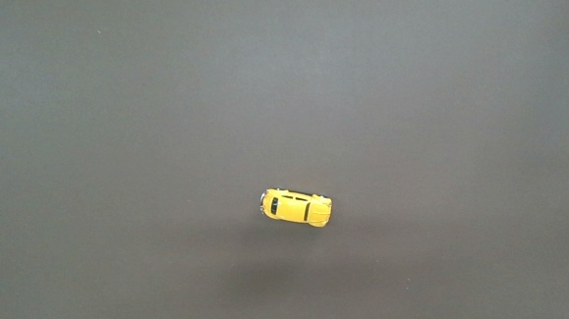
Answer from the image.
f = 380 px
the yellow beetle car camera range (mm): 574
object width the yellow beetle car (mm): 47
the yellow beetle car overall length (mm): 110
